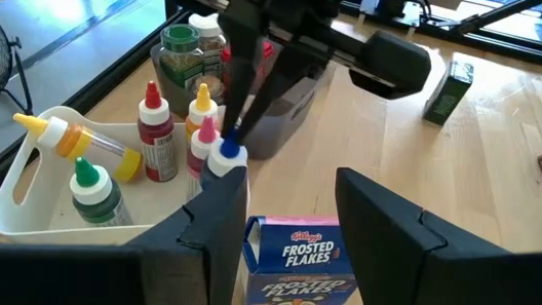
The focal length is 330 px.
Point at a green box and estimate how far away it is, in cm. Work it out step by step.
Location: (456, 82)
Edge pixels: (432, 121), (466, 64)
Apparent size = √((466 − 432)² + (121 − 64)²) = 66 px
True size ≈ 9.3 cm
Distance = focal length × true size ÷ apparent size = 330 × 9.3 ÷ 66 = 46.5 cm
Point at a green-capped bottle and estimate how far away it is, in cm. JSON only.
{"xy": [98, 201], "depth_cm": 25.3}
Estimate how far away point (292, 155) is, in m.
0.425
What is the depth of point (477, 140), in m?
0.484
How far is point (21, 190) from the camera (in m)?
0.339
